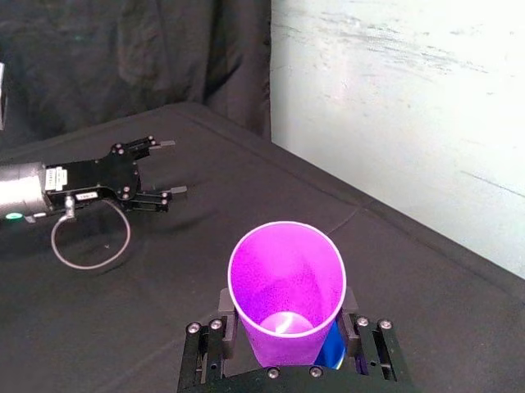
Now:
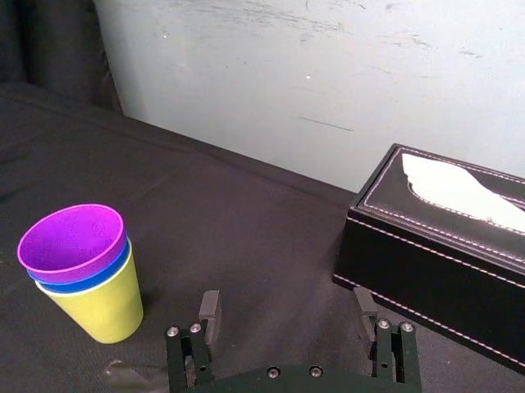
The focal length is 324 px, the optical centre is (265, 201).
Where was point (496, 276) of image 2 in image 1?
out of view
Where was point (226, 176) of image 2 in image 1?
[394, 241]
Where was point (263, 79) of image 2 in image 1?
[427, 124]
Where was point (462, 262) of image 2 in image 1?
out of view
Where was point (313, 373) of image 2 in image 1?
on the gripper
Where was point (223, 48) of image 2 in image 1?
[387, 88]
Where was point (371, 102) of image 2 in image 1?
out of view
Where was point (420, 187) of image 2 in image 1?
out of view
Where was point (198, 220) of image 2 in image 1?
[369, 289]
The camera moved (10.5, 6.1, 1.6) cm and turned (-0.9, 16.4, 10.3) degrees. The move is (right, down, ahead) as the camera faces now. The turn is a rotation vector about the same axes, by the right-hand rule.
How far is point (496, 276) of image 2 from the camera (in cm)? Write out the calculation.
In image 1: out of view, so can't triangulate
Estimated depth ≈ 21.5 cm
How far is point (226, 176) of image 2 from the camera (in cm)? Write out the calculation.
In image 1: (394, 241)
Lens distortion: small
With the camera's turn undone = (394, 241) rotated by (0.9, -16.4, -10.3) degrees = (300, 219)
Disparity in x = 300 − 226 = 74 px
Pixels from centre = 300 − 265 = 35 px
Depth = (focal length × move right − pixels from centre × move ahead) / disparity = (324 × 10.5 − 35 × 1.6) / 74 = (3402 − 56) / 74 = 3346 / 74 = 45.2 cm
